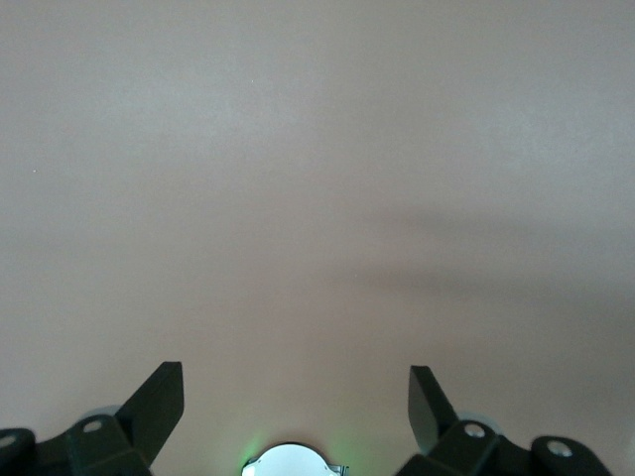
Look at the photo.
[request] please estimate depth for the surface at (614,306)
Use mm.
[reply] Approx. 645 mm
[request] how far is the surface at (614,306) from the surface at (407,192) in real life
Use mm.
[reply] Approx. 407 mm
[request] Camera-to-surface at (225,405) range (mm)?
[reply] Approx. 704 mm
